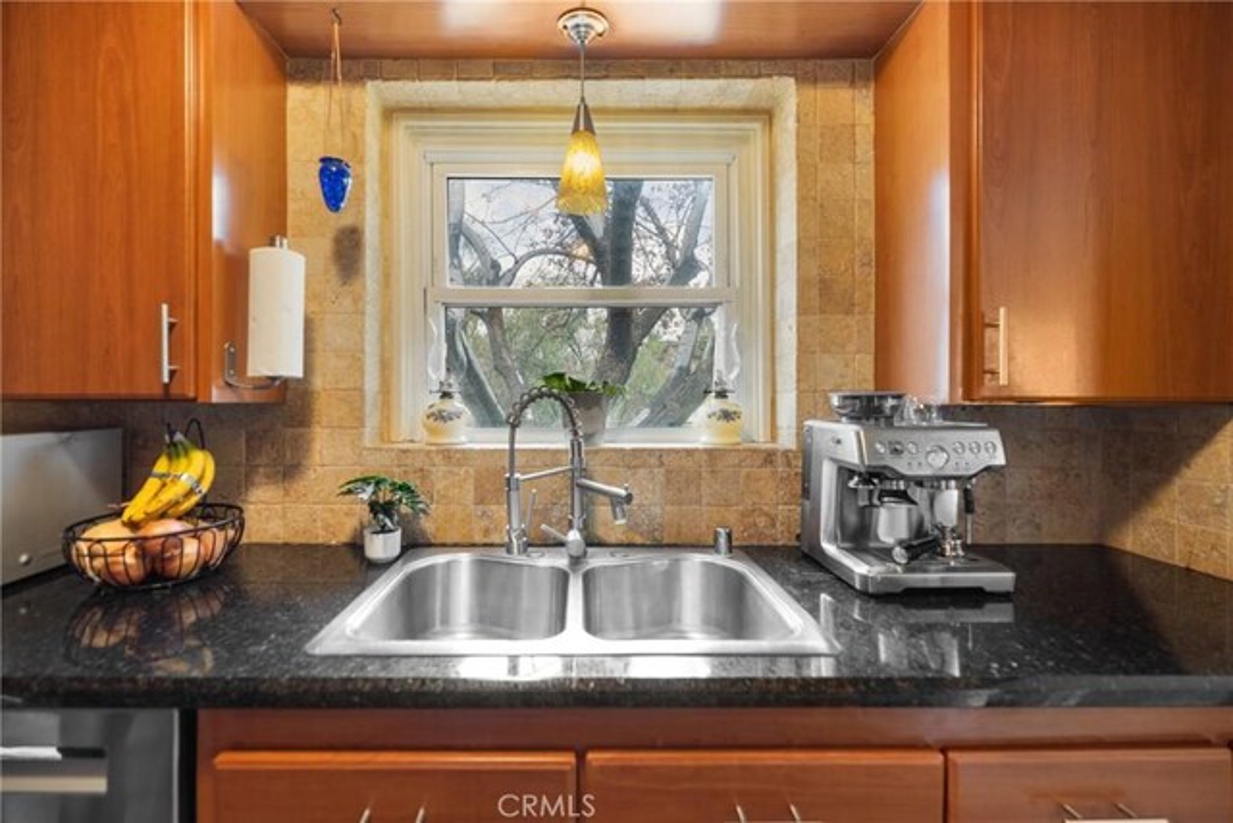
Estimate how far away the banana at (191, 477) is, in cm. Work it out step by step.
Edges: (208, 450), (177, 517)
Real size ~ 14.8 cm
Apparent size = sqrt((208 - 177)**2 + (517 - 450)**2) = 74 px
Focal length ~ 570 px
Distance from the camera = focal length * real size / apparent size = 570 * 14.8 / 74 = 114.0 cm
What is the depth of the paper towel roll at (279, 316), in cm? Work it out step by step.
Edges: (278, 236), (275, 380)
Real size ~ 29.5 cm
Apparent size = sqrt((278 - 275)**2 + (380 - 236)**2) = 144 px
Distance from the camera = focal length * real size / apparent size = 570 * 29.5 / 144 = 116.8 cm
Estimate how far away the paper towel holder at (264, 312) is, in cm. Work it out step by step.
Edges: (277, 234), (274, 388)
Real size ~ 31.3 cm
Apparent size = sqrt((277 - 274)**2 + (388 - 234)**2) = 154 px
Distance from the camera = focal length * real size / apparent size = 570 * 31.3 / 154 = 115.9 cm
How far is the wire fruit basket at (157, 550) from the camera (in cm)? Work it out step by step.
Edges: (64, 558), (243, 537)
Real size ~ 33.0 cm
Apparent size = sqrt((243 - 64)**2 + (558 - 537)**2) = 180 px
Distance from the camera = focal length * real size / apparent size = 570 * 33.0 / 180 = 104.5 cm
